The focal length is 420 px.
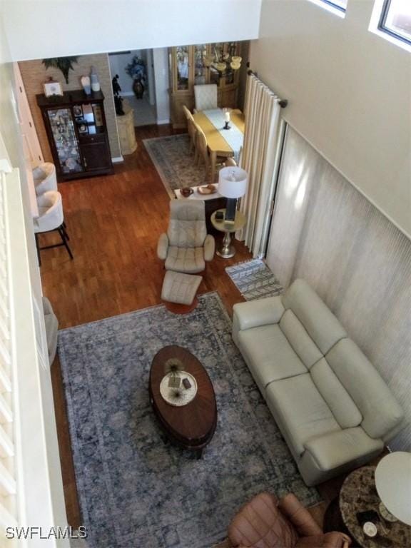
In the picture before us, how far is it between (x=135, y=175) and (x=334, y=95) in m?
5.07

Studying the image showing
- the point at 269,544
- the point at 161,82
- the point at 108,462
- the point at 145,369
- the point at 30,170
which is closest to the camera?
the point at 269,544

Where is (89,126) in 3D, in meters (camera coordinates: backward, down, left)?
(-7.55, -2.65, 2.08)

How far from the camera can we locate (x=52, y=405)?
2383 mm

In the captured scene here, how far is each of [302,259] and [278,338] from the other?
3.53ft

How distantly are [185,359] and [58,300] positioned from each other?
2211 mm

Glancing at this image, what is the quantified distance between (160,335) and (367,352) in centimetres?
243

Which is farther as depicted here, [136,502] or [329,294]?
[329,294]

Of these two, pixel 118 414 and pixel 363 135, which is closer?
pixel 363 135

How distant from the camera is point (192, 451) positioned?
4051 mm

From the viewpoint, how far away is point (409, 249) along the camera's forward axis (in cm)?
349

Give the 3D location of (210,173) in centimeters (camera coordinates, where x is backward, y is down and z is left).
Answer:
(-798, -192, -9)

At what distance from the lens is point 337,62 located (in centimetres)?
372

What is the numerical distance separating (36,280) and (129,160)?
19.8ft

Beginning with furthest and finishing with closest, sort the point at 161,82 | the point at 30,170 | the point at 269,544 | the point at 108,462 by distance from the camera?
the point at 161,82 → the point at 30,170 → the point at 108,462 → the point at 269,544

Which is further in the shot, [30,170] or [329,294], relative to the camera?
[30,170]

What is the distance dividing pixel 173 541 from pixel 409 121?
3.91 metres

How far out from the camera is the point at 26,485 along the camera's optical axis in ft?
3.95

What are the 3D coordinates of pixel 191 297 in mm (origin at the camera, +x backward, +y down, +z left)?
(-5398, 307, 179)

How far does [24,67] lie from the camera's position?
22.7 feet

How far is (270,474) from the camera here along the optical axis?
13.4 ft

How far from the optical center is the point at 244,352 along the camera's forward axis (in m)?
4.84

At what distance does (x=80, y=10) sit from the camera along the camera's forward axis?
423 cm
